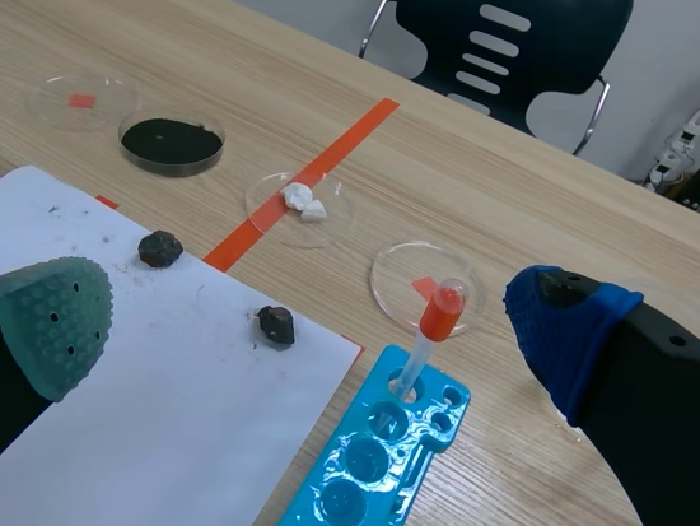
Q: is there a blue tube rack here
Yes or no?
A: Yes
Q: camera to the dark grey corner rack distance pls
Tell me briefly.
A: I don't see a dark grey corner rack.
